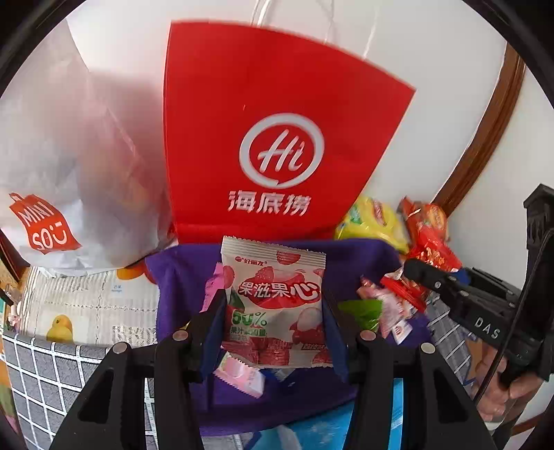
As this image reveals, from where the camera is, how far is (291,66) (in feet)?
0.412

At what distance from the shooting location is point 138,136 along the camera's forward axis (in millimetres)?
200

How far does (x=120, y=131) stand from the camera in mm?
159

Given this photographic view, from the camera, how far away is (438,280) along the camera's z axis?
0.123m

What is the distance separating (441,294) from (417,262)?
0.035 meters

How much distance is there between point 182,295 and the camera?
21.4 cm

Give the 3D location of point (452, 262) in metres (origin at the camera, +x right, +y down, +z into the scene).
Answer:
(0.167, 0.020, 0.146)

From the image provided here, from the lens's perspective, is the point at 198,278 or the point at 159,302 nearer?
the point at 159,302

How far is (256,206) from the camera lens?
24.3cm

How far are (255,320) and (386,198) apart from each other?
0.477 metres

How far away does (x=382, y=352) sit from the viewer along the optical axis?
61mm

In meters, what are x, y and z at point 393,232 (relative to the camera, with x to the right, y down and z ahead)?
(0.232, -0.015, 0.367)

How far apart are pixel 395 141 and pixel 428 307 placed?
31.9 centimetres

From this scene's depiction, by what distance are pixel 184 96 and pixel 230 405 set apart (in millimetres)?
280

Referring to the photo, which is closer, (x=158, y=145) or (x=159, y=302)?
(x=159, y=302)

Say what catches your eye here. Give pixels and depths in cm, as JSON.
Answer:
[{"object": "white strawberry candy packet", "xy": [274, 305], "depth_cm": 10.2}]

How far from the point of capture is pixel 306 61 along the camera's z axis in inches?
4.81

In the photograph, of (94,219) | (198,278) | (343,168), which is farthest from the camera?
(198,278)
